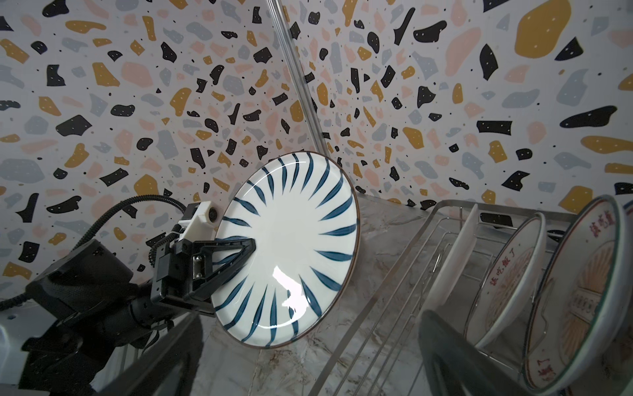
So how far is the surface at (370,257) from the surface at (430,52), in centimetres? 41.7 centimetres
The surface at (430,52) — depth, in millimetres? 426 millimetres
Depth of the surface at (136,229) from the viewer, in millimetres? 595 millimetres
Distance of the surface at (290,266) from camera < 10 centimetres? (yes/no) no
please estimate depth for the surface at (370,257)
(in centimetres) 52.2 centimetres
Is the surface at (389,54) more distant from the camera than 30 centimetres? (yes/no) yes
